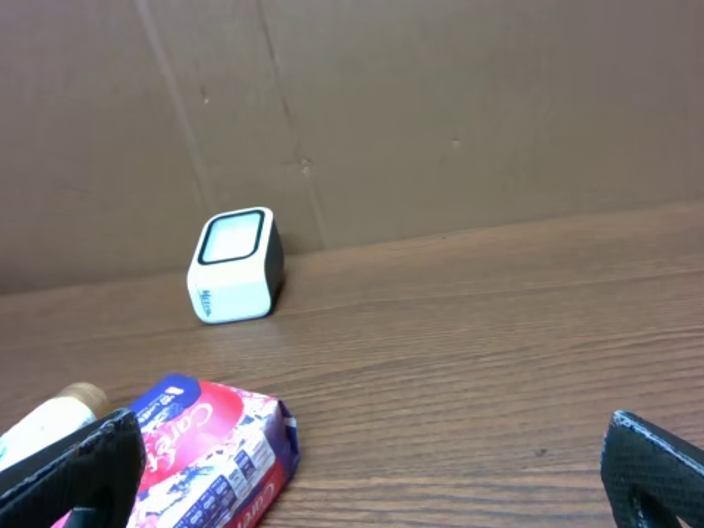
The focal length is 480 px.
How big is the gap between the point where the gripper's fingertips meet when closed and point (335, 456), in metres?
0.255

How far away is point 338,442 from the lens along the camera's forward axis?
1.119ft

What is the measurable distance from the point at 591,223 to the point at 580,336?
22.8 centimetres

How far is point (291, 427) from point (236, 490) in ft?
0.184

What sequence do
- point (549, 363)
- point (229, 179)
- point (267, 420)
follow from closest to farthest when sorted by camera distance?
point (267, 420) → point (549, 363) → point (229, 179)

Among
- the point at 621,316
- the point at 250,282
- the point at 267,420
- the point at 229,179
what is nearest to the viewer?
the point at 267,420

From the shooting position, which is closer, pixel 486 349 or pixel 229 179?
pixel 486 349

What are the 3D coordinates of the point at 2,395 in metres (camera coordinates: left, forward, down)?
(0.360, 0.501, 0.136)

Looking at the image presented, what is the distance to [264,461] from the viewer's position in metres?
0.292

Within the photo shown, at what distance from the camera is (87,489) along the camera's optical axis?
0.260 feet

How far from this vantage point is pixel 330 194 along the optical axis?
62.7 cm

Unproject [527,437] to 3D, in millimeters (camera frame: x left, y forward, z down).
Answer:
(-115, 306, 114)

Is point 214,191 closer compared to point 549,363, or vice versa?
point 549,363

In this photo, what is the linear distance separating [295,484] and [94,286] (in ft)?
1.819

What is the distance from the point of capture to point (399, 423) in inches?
13.52

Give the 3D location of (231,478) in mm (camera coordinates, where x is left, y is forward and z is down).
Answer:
(68, 270, 121)

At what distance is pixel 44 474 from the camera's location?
70 millimetres

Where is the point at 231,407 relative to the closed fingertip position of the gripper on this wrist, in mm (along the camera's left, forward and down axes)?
(81, 214, 58)

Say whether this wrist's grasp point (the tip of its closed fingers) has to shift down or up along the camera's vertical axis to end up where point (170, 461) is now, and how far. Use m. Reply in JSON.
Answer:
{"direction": "down", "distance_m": 0.080}

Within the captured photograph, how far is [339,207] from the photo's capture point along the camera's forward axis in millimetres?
633

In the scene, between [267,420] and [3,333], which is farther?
[3,333]

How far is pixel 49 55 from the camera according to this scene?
60.3 cm

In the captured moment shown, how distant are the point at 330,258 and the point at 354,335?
7.39 inches

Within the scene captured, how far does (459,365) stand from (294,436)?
146 mm

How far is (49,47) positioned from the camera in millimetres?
599

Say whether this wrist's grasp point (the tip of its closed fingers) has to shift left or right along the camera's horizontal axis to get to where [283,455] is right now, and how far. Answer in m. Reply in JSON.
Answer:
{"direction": "left", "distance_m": 0.047}
